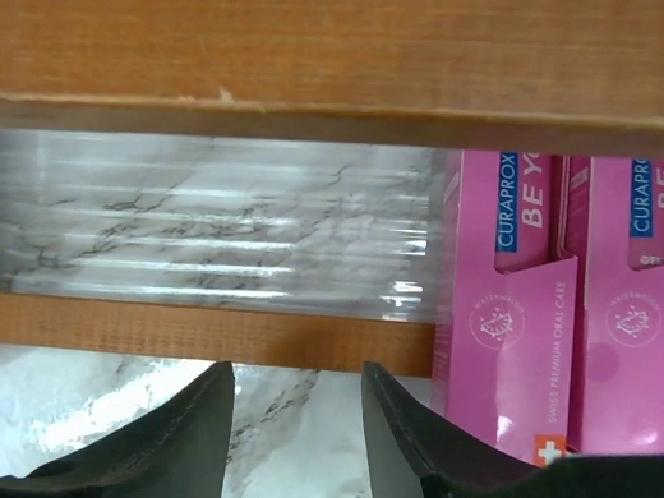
(1) As seen in the frame, should the pink toothpaste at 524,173 be carried up or down to reach the pink box at 501,370?
Solution: Down
(2) Which side should the pink box at 501,370 be moved toward, right or left in this photo, to come in line with the gripper?
Solution: Left
(3) In the photo, do the fingertips sit to the right or to the left of the pink toothpaste?
Solution: Left
(4) Assess: does a 9 cm forward motion of the gripper leave the fingertips short of the pink toothpaste?
Solution: Nope
